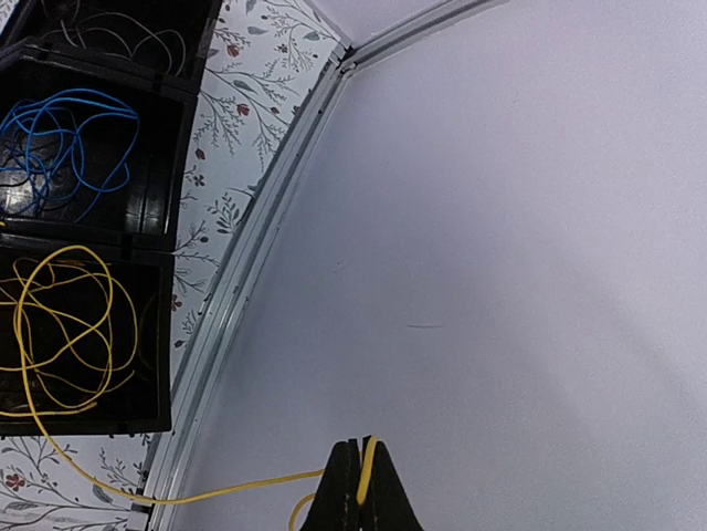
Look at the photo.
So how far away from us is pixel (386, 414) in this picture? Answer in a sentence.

The range from the camera to pixel (386, 414) is 22.0 centimetres.

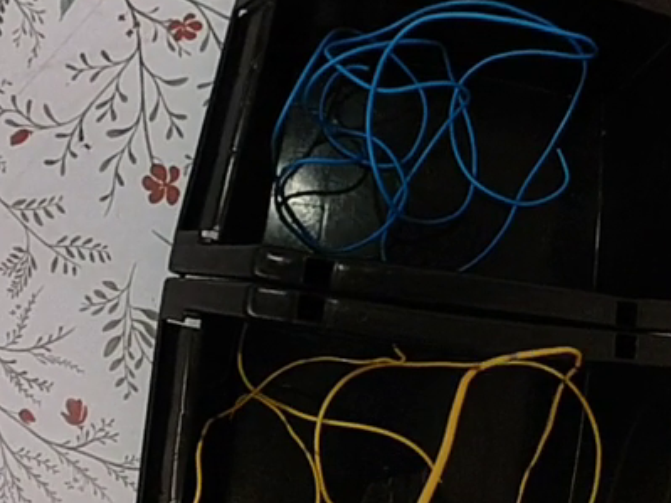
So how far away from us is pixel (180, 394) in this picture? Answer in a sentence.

The range from the camera to pixel (180, 394) is 18.0 centimetres.

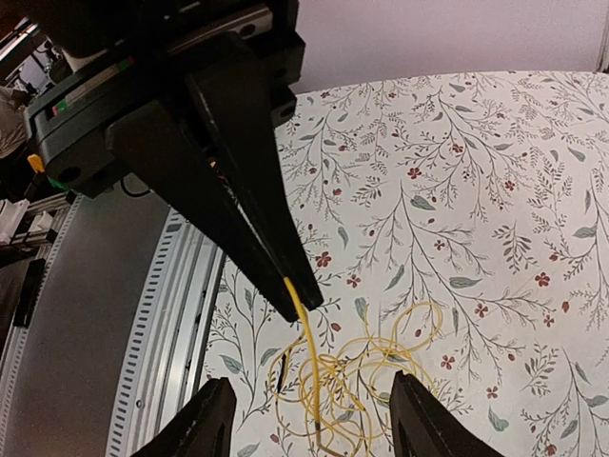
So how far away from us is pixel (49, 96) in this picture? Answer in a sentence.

The range from the camera to pixel (49, 96) is 7.3 centimetres.

